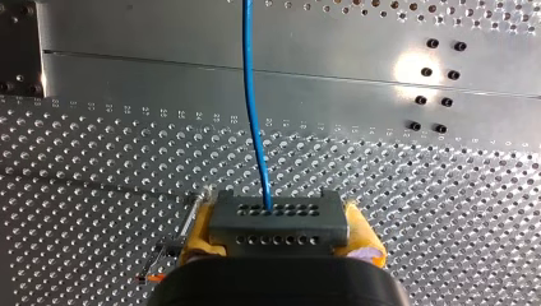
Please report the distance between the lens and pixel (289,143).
17.6 in
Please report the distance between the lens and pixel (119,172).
18.0 in
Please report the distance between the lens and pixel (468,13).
15.9 in
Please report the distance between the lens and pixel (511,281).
20.0 in
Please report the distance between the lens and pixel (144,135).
17.5 in
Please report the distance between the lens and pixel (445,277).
19.9 in
